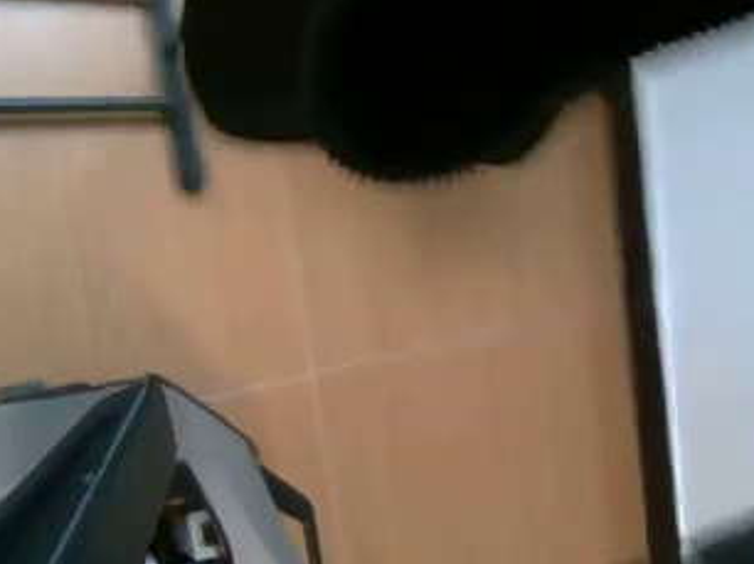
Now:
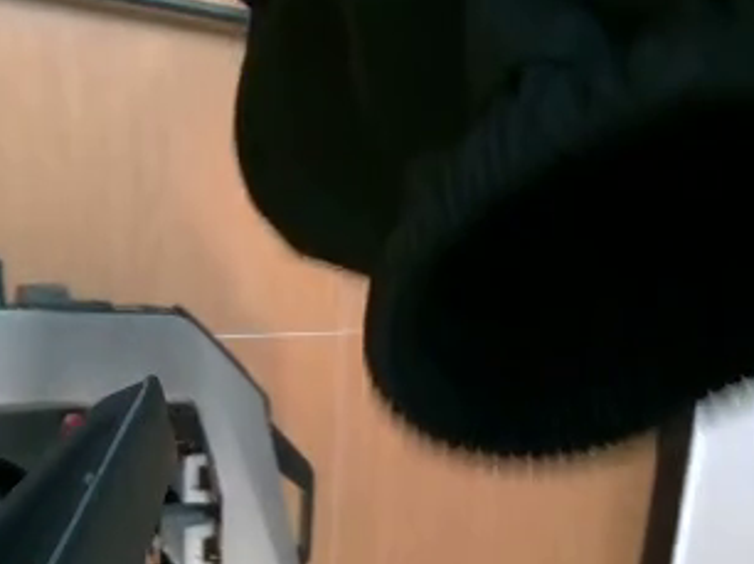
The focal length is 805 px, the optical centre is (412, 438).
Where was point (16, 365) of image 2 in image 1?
[10, 458]
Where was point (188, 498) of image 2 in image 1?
[198, 555]
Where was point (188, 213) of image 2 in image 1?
[141, 291]
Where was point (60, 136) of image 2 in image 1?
[7, 245]
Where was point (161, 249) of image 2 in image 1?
[123, 330]
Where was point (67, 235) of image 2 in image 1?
[32, 334]
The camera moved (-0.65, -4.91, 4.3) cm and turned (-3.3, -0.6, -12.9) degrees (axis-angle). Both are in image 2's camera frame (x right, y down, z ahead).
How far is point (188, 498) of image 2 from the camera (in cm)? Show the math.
In image 1: (198, 555)
Lens distortion: small
Corrected for the turn = (198, 555) rotated by (3.3, 0.6, 12.9) degrees = (193, 459)
Parallax in y = 459 - 498 = -39 px
Pixels from centre = 459 - 438 = 21 px
Depth = (focal length · move down - pixels from centre · move ahead) / parallax = (805 · (-4.91) - 21 · 4.3) / (-39) = (-3952.55 - 90.3) / (-39) = -4042.85 / (-39) = 103.7 cm
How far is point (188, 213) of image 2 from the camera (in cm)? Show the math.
In image 1: (141, 291)
Lens distortion: small
Corrected for the turn = (141, 291) rotated by (3.3, 0.6, 12.9) degrees = (192, 187)
Parallax in y = 187 - 213 = -26 px
Pixels from centre = 187 - 438 = -251 px
Depth = (focal length · move down - pixels from centre · move ahead) / parallax = (805 · (-4.91) - (-251) · 4.3) / (-26) = (-3952.55 - (-1079.3)) / (-26) = -2873.25 / (-26) = 110.5 cm
